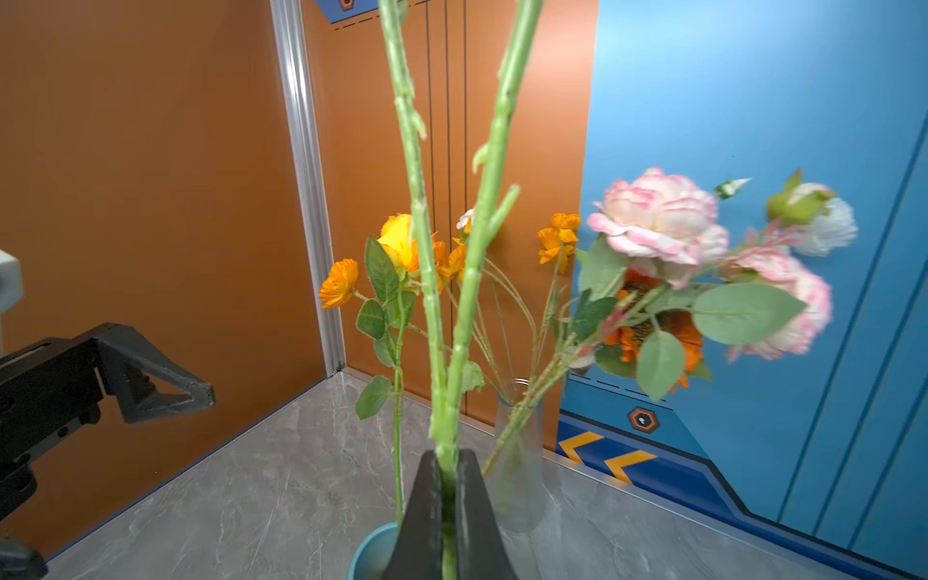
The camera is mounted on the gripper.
Test: the pink-bloomed flower at (x=655, y=218) width greater than 15 centimeters? Write 1 for yes and 0 for no. Answer: 0
please estimate depth for the sunflower at (x=336, y=291)
In cm, please. Answer: 36.6
How far back from the lens is the pink-bloomed flower at (x=655, y=218)? In cm, please. Answer: 18.6
